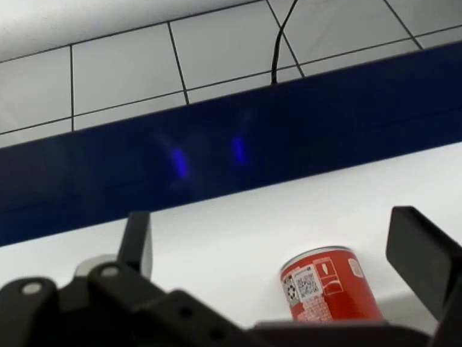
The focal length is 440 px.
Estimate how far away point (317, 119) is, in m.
0.254
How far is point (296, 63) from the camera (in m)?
0.773
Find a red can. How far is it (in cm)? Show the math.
Position in the image: (329, 294)
Edge pixels: (288, 303), (365, 279)
Apparent span = √((365 - 288)² + (303 - 279)²) = 81 px
Actual span ≈ 5.4 cm
Depth = focal length × actual span / apparent span = 440 × 5.4 / 81 = 29.3 cm
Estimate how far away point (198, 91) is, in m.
0.770
